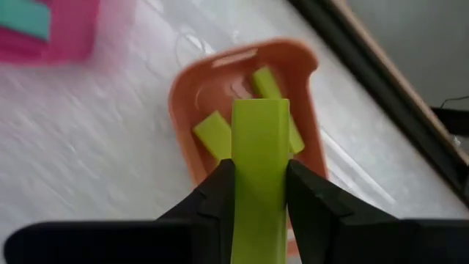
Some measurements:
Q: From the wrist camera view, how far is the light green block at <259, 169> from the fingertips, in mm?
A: Approximately 15mm.
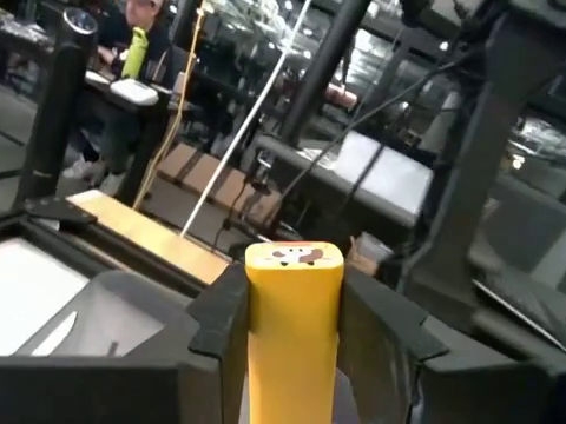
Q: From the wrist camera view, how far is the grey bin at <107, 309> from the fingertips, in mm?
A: Approximately 205mm.
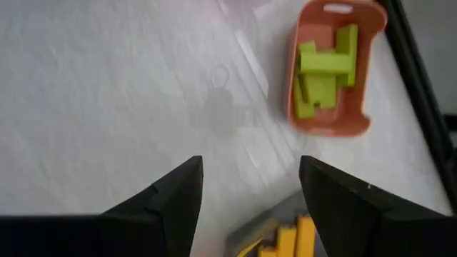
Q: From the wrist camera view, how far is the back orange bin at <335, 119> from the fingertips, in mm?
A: Approximately 263mm.
